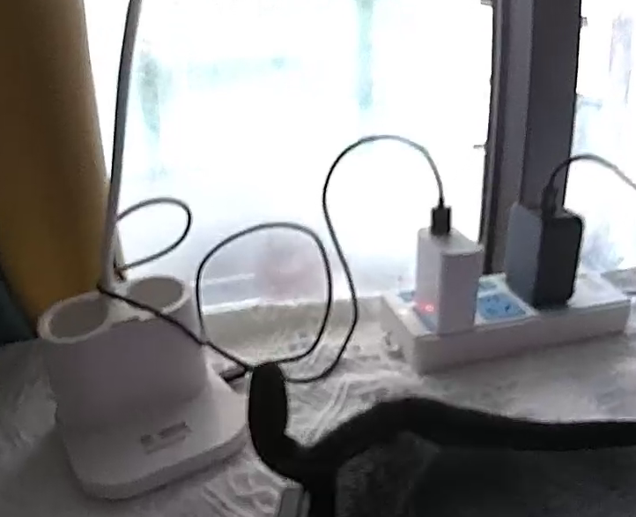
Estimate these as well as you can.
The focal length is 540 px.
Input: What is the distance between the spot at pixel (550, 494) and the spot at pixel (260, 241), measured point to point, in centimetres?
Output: roughly 38.5 centimetres
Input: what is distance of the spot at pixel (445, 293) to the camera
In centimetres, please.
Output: roughly 32.3 centimetres
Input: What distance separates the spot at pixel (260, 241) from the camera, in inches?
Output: roughly 19.3 inches
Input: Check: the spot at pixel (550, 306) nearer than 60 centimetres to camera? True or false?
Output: true
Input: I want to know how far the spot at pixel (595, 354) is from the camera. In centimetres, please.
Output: roughly 34.7 centimetres
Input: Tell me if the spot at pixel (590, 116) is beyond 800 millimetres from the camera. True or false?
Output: false
